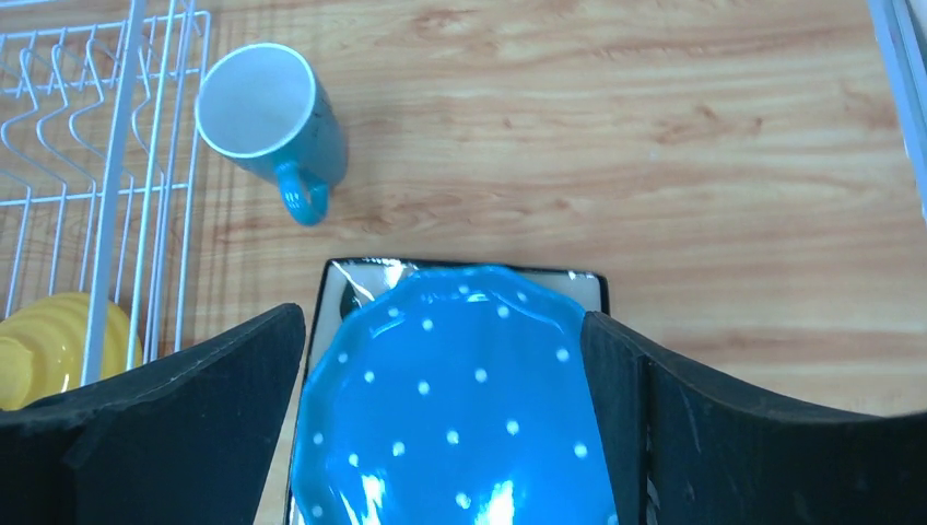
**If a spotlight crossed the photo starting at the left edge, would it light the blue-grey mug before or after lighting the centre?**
Before.

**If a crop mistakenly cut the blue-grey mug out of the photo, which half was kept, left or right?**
Right.

